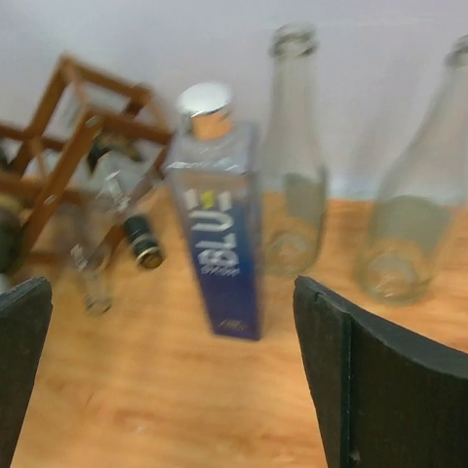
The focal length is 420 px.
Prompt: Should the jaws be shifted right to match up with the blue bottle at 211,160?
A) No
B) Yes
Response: B

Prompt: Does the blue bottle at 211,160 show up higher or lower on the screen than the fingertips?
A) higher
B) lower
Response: A

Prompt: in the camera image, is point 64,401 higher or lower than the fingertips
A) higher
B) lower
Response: B

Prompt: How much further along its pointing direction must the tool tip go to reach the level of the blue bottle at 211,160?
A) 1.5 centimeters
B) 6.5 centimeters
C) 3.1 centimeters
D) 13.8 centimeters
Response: D

